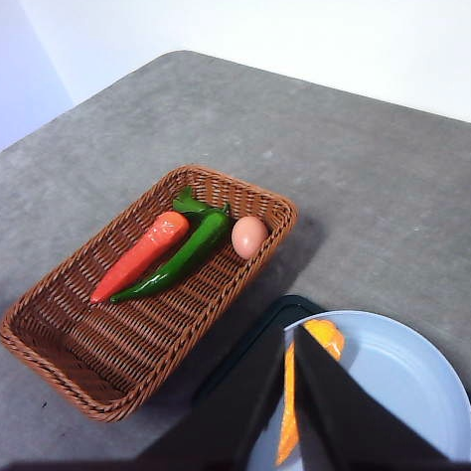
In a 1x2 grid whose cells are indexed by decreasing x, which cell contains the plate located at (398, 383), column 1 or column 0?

Column 0.

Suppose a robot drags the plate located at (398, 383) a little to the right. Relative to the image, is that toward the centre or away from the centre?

Away from the centre.

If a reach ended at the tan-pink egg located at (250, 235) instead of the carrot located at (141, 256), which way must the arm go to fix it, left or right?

Left.

